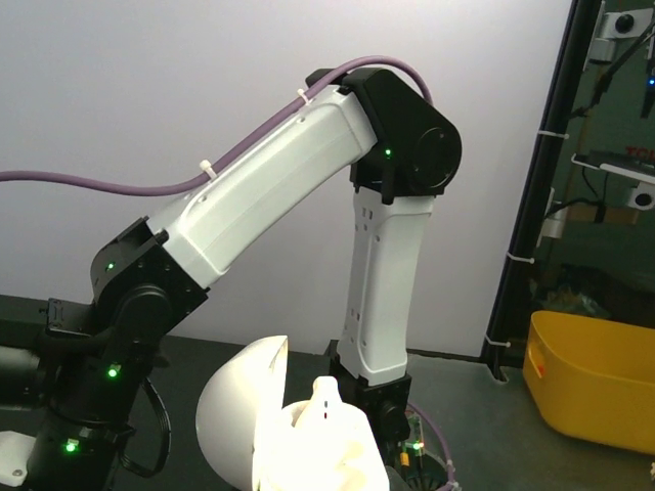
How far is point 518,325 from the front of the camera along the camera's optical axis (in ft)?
2.60

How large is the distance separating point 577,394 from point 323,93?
1.780ft

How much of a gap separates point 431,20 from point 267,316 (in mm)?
556

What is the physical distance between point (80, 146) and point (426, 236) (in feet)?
1.97

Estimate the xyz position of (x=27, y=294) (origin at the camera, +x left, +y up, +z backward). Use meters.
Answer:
(0.546, -0.089, -0.796)

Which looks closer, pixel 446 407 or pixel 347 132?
pixel 347 132

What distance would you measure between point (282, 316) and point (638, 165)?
0.60 metres

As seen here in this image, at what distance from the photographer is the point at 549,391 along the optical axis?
0.65m

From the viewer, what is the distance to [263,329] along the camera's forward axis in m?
0.82

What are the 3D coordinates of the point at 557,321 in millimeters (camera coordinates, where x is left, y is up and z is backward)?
(-397, -132, -768)

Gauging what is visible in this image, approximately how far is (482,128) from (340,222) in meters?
0.28

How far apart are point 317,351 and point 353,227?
245 millimetres

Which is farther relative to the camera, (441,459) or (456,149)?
(441,459)

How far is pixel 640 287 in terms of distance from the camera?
2.83 meters

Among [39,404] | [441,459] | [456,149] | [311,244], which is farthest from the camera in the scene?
[311,244]

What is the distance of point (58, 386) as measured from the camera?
29.8 centimetres

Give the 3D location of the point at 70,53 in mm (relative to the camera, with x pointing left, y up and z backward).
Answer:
(404, 301, -691)

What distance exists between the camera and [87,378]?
0.29 m

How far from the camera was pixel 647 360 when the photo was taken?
0.76 meters

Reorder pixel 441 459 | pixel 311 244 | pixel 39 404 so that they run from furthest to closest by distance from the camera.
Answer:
pixel 311 244 → pixel 441 459 → pixel 39 404

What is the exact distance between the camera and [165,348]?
28.73 inches

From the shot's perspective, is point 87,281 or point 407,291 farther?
point 87,281

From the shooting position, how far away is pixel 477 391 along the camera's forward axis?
0.73 metres
